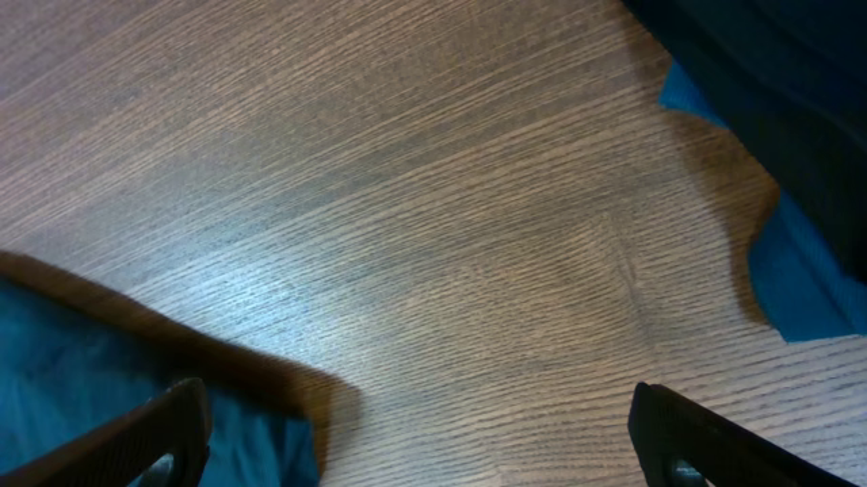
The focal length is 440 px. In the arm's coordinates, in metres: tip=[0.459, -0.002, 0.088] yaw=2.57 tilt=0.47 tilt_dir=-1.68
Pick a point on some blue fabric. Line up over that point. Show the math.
Blue fabric: pixel (79, 372)
Spot straight below the gripper: (481, 319)
Error right in the image ≈ -0.224 m
Error up in the image ≈ -0.040 m
Image right, in the arm's axes = (cos(yaw), sin(yaw)) = (cos(2.57), sin(2.57)) = (-0.841, 0.541)
Image up, in the arm's axes = (-sin(yaw), cos(yaw)) = (-0.541, -0.841)
Move = error right × image right + error up × image up = -0.224 × (-0.841, 0.541) + (-0.040) × (-0.541, -0.841) = (0.210, -0.088) m
Target = tip + move = (0.459, -0.002) + (0.210, -0.088) = (0.669, -0.090) m
Distance to move = √(0.210² + (-0.088)²) = 0.228 m
Already lined up (within 0.02 m)? 0.228 ≥ 0.02, so no
